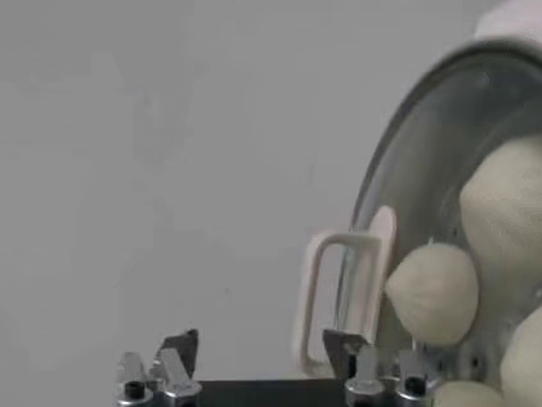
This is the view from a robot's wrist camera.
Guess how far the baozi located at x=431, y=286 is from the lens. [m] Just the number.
0.303
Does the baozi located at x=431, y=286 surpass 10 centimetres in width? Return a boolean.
False
